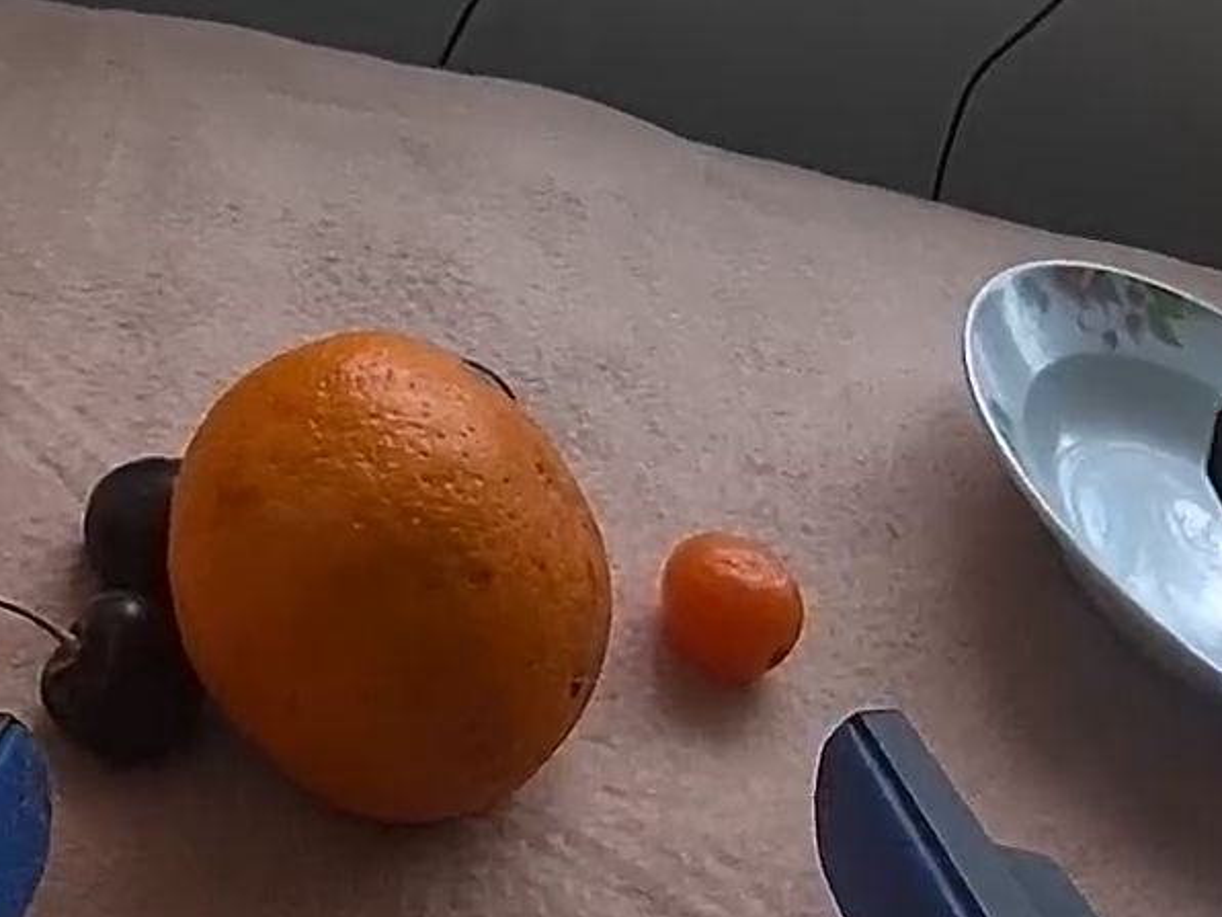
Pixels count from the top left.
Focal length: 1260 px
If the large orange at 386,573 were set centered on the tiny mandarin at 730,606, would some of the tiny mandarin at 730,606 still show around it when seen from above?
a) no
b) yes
a
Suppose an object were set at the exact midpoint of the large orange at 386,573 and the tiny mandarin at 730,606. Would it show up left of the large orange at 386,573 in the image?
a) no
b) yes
a
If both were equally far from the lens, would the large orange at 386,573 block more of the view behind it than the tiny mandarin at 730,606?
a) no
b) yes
b
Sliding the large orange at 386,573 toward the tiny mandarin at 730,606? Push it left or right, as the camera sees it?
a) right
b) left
a
